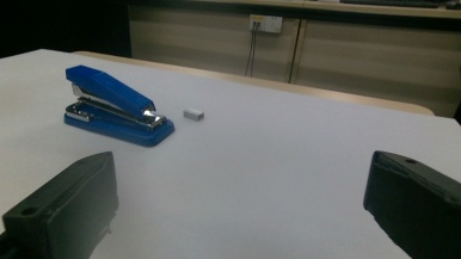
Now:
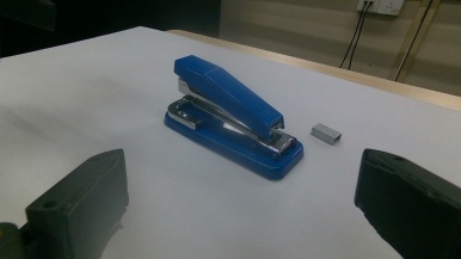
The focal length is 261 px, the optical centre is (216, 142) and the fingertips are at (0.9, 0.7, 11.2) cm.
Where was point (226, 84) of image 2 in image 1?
[107, 82]
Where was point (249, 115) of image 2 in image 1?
[125, 102]
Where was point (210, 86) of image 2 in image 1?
[95, 85]
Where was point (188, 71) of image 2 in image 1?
[78, 77]
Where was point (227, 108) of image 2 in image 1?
[110, 100]
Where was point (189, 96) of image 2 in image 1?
[82, 97]
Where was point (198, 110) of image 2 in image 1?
[91, 107]
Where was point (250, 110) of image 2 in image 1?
[126, 99]
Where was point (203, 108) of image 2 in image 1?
[95, 105]
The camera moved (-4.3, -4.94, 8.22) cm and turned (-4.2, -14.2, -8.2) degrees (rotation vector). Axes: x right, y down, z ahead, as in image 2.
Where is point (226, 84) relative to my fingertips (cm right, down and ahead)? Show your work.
Match in image 1: (107, 82)
Lens distortion: small
Corrected for the turn = (107, 82) rotated by (4.2, 14.2, 8.2) degrees = (186, 56)
Parallax in x = 186 − 226 = -40 px
Pixels from centre = 186 − 216 = -30 px
Depth = (focal length × move right − pixels from centre × move ahead) / parallax = (261 × (-4.3) − (-30) × 8.22) / (-40) = (-1122.3 − (-246.6)) / (-40) = -875.7 / (-40) = 21.9 cm
Right of the camera = (x − centre x) × depth / focal length = (226 − 216) × 21.9 / 261 = 0.8 cm
Down from the camera = (y − centre y) × depth / focal length = (84 − 142) × 21.9 / 261 = -4.9 cm
Offset = (right, down, depth) − fingertips = (0.8, -4.9, 21.9) − (0.9, 0.7, 11.2) = (-0.1, -5.6, 10.7) cm
Between the fingers? no
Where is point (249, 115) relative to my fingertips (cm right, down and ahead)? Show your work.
Match in image 1: (125, 102)
Lens distortion: small
Corrected for the turn = (125, 102) rotated by (4.2, 14.2, 8.2) degrees = (200, 77)
Parallax in x = 200 − 249 = -49 px
Pixels from centre = 200 − 216 = -16 px
Depth = (focal length × move right − pixels from centre × move ahead) / parallax = (261 × (-4.3) − (-16) × 8.22) / (-49) = (-1122.3 − (-131.52)) / (-49) = -990.78 / (-49) = 20.2 cm
Right of the camera = (x − centre x) × depth / focal length = (249 − 216) × 20.2 / 261 = 2.6 cm
Down from the camera = (y − centre y) × depth / focal length = (115 − 142) × 20.2 / 261 = -2.1 cm
Offset = (right, down, depth) − fingertips = (2.6, -2.1, 20.2) − (0.9, 0.7, 11.2) = (1.7, -2.8, 9.0) cm
Between the fingers? no
